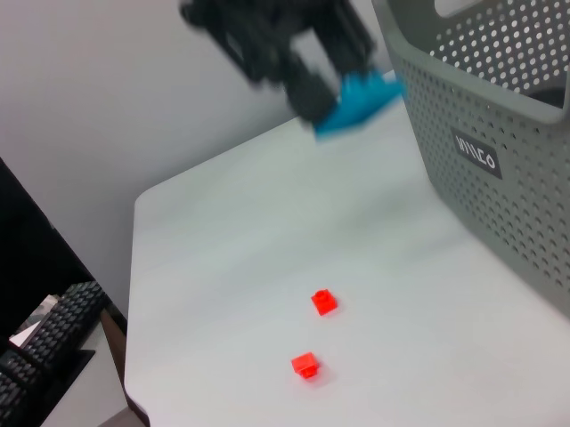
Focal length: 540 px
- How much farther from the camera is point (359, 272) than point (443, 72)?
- 144 mm
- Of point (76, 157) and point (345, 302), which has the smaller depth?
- point (345, 302)
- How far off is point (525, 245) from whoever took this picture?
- 337 mm
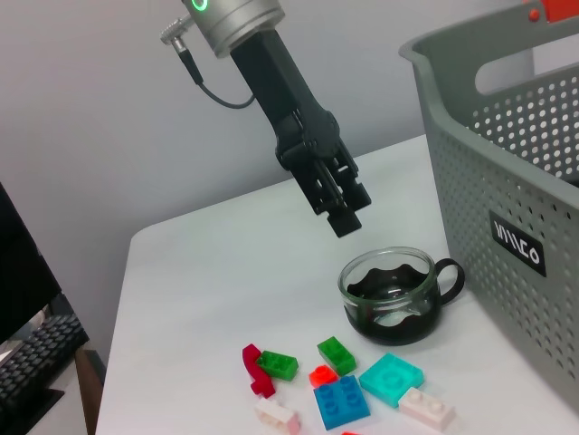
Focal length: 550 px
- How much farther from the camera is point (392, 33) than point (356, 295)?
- 262 mm
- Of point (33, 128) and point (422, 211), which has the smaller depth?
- point (422, 211)
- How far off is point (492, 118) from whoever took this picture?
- 474 mm
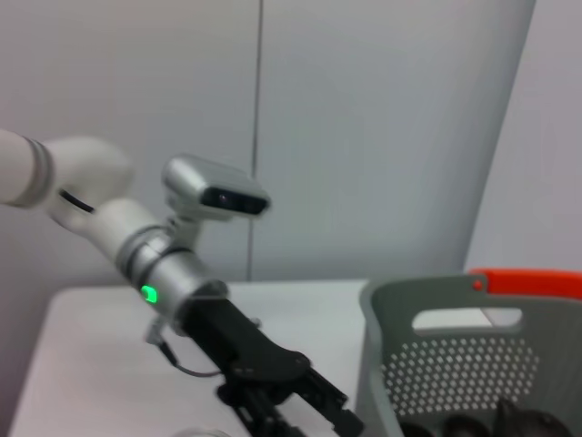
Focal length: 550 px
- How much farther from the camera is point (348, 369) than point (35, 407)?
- 88 mm
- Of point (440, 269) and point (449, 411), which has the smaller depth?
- point (449, 411)
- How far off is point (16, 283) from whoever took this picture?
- 755 mm
